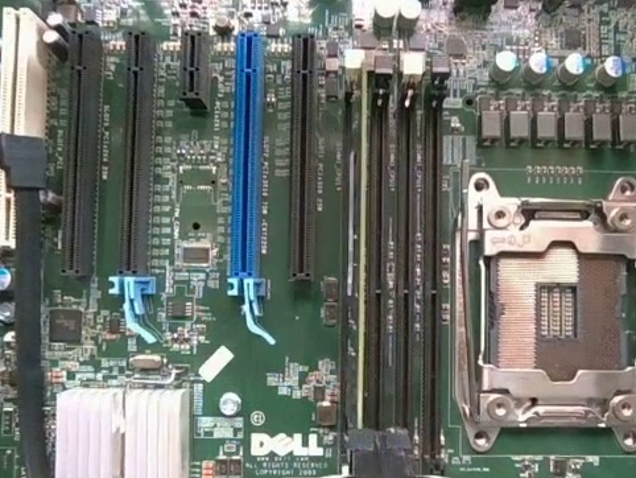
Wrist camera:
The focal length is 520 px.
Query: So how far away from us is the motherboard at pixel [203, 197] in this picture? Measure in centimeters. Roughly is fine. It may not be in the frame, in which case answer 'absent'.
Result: I'd estimate 20 centimetres.
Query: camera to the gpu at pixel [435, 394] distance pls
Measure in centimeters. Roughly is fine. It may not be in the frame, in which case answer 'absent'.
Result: absent
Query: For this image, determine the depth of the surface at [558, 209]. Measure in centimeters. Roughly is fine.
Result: 19 centimetres.
